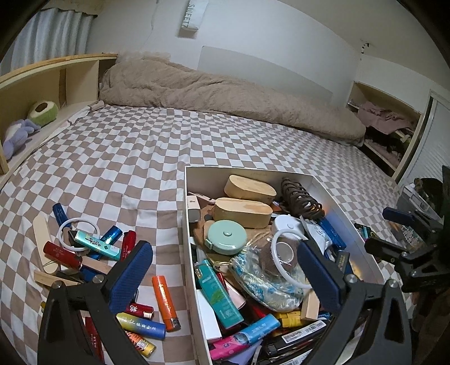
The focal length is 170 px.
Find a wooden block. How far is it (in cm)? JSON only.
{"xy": [238, 188], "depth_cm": 25.9}
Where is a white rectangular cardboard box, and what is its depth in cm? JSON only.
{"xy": [207, 180], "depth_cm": 28.2}
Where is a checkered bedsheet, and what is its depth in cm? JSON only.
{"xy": [114, 168], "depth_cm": 38.0}
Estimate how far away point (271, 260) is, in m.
0.177
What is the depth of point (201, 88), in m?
0.840
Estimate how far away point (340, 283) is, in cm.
6.0
